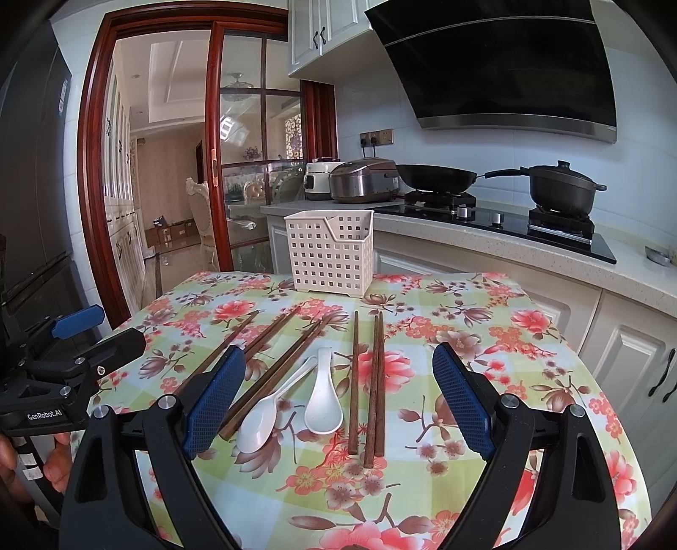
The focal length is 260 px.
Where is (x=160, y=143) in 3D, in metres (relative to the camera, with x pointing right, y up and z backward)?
(-3.888, 2.963, -4.078)

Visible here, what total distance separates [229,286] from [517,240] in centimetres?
64.3

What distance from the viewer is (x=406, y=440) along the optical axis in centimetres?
19.6

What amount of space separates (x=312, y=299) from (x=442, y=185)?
1.979ft

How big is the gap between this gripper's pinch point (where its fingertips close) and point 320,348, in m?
0.193

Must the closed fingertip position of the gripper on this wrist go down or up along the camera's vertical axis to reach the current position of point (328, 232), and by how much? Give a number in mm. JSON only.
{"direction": "up", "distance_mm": 117}

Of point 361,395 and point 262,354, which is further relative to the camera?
point 262,354

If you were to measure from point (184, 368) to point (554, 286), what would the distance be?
2.218 ft

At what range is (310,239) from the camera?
45.1 centimetres

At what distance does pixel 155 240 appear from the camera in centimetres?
448.9

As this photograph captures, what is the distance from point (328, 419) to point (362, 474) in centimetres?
6.0

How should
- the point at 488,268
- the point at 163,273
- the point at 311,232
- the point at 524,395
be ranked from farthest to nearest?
the point at 163,273 > the point at 488,268 > the point at 311,232 > the point at 524,395

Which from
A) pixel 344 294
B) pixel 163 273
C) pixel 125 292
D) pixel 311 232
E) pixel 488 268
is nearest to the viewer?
pixel 311 232

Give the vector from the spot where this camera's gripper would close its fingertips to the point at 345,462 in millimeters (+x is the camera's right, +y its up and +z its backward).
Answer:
(4, -117, -51)

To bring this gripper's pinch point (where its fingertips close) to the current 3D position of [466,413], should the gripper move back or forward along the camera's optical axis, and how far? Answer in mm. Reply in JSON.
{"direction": "back", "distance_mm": 52}

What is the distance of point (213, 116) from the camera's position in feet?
3.689

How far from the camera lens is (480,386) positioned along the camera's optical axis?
3.15 inches

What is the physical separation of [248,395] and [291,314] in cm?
17.9

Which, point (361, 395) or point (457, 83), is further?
point (457, 83)

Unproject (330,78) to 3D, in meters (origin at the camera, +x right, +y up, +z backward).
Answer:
(-0.065, 1.301, -1.311)

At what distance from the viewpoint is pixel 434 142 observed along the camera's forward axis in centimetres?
108.6

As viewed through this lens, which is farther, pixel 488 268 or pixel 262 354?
pixel 488 268

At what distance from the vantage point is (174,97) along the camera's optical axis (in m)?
2.962

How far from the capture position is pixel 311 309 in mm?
435

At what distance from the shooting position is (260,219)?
1.587 m

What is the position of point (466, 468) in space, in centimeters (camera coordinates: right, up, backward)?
(10.5, -15.8, -15.6)

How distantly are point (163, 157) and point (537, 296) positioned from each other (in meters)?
6.333
